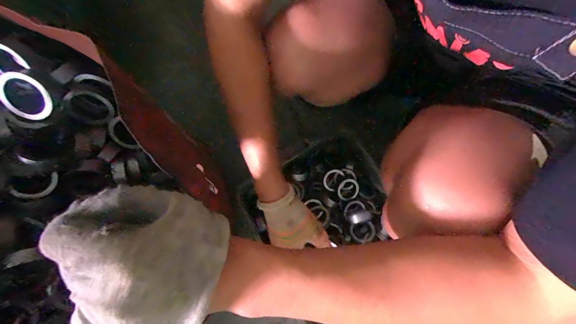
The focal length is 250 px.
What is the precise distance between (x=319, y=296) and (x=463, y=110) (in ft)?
0.85

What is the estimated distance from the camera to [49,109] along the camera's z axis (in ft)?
0.94

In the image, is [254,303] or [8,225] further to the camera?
[8,225]

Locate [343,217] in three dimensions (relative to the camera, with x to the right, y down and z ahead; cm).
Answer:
(12.5, 12.6, 56.4)

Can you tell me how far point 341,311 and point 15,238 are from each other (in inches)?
15.01

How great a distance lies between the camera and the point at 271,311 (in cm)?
18.3

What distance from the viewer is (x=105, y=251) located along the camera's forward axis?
0.13 metres

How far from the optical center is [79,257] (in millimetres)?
125

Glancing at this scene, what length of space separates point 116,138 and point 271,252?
0.30 meters

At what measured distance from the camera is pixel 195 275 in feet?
0.50

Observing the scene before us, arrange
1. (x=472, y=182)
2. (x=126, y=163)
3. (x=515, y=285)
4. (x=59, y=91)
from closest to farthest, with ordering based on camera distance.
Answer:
1. (x=515, y=285)
2. (x=472, y=182)
3. (x=59, y=91)
4. (x=126, y=163)

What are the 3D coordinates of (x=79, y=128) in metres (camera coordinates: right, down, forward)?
(-0.267, -0.043, 0.320)

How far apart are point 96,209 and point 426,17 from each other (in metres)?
0.42

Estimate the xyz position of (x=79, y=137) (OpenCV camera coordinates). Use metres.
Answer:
(-0.268, -0.032, 0.322)

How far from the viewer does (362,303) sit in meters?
0.18

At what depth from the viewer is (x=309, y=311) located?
7.21 inches

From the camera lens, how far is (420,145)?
0.29 meters

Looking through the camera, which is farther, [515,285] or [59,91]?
[59,91]

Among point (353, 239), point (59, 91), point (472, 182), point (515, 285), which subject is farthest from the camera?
point (353, 239)

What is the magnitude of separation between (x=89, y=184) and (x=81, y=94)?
0.12m

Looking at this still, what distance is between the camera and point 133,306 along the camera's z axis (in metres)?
0.13

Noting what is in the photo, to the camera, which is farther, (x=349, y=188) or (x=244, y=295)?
(x=349, y=188)

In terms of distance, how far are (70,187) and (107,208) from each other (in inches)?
10.68
